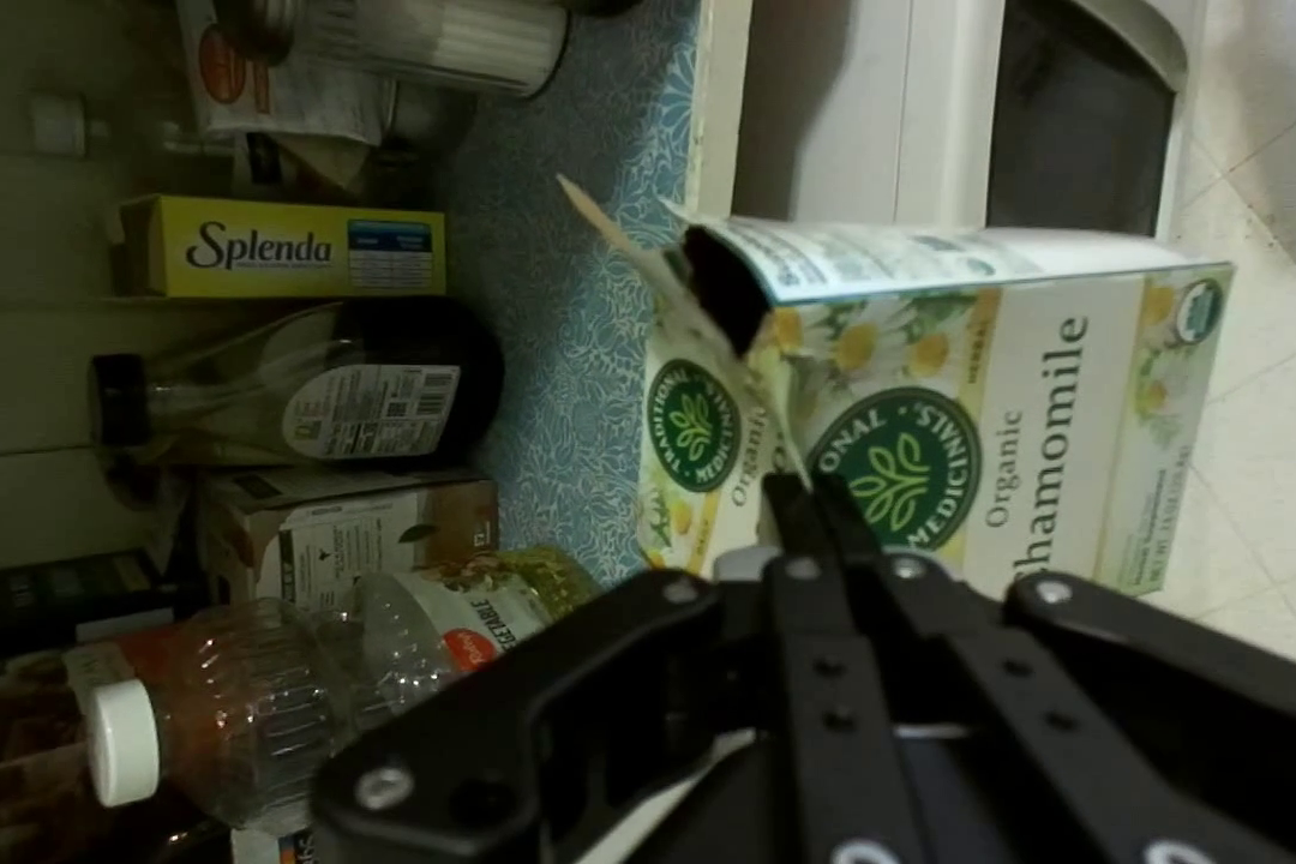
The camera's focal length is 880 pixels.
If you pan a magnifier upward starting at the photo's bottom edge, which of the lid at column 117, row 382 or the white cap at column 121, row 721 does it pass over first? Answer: the white cap
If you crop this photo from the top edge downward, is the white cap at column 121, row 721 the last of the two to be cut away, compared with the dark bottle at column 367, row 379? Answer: yes
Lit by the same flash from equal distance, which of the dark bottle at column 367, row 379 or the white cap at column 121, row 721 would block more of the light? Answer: the dark bottle
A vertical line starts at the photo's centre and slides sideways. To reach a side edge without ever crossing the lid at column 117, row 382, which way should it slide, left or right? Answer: right
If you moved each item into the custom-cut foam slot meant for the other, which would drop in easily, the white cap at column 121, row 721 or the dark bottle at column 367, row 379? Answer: the white cap
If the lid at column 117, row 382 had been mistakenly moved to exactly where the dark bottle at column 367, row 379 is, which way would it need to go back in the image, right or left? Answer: left
